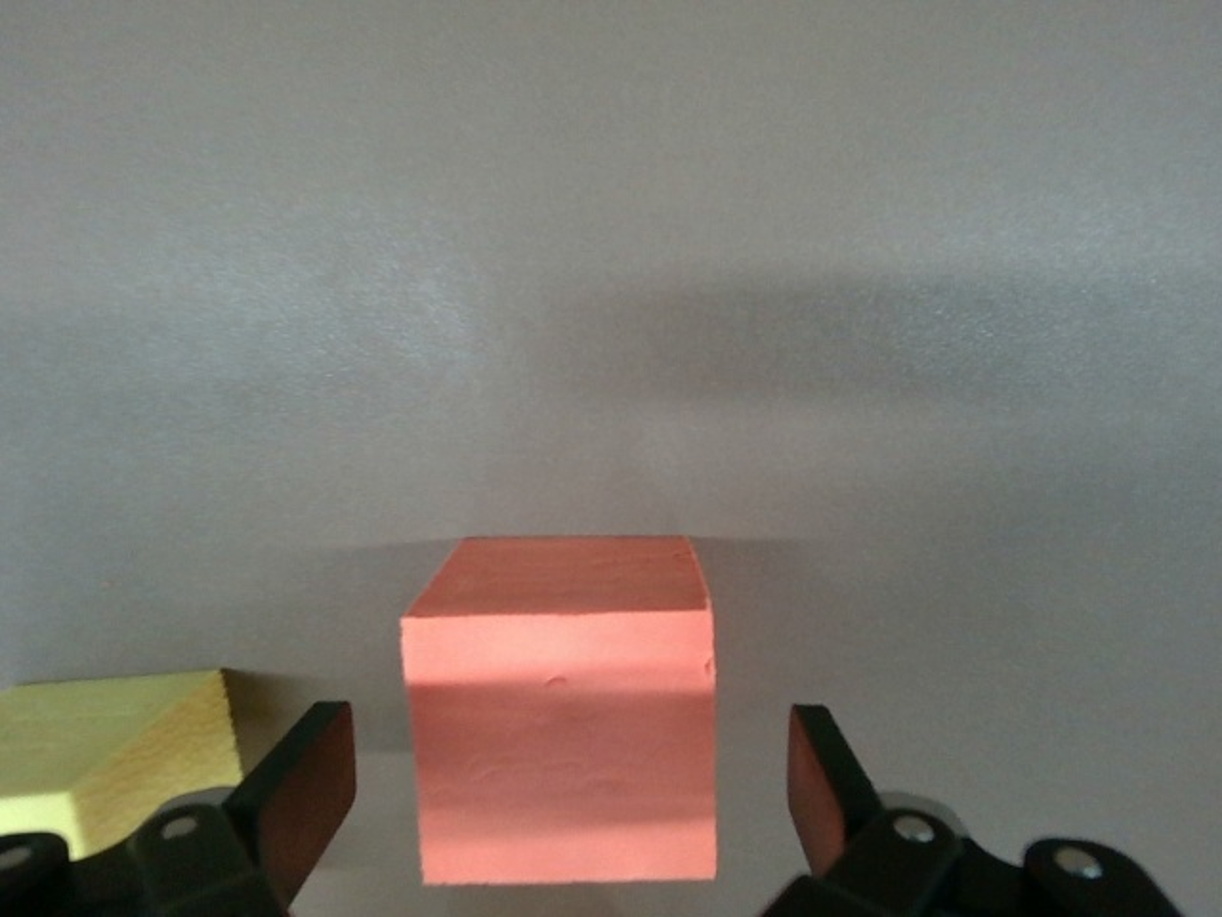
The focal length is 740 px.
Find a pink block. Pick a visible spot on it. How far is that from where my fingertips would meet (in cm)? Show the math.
Where the fingertips would meet: pixel (570, 746), depth ≈ 16.4 cm
Pink block: pixel (558, 654), depth ≈ 14.4 cm
Ahead = object depth - fingertip depth = 14.4 - 16.4 = -2.0 cm
Right of the fingertips ≈ -0.1 cm
Down from the fingertips ≈ -2.6 cm
Straight-line distance = √(ahead² + right² + down²) = √((-2.0)² + (-0.1)² + (-2.6)²) = 3.3 cm
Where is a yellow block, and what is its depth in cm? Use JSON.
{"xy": [96, 753], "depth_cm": 16.9}
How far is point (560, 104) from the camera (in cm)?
18.3
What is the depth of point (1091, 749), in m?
0.214
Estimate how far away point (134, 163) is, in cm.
18.5
